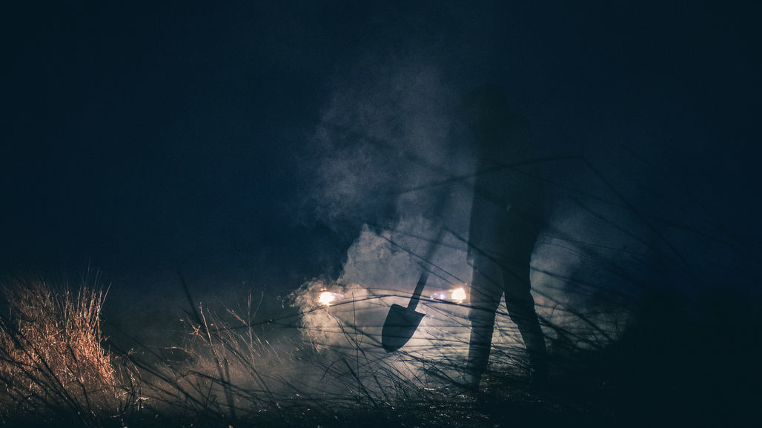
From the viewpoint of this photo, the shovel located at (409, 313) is 2.4 meters away.
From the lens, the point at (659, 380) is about 1.1 meters away.
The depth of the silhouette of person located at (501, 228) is 2.4 meters.
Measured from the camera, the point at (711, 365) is 1.1 meters away.
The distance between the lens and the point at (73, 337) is 2.4 meters.
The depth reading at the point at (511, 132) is 2.6 meters.
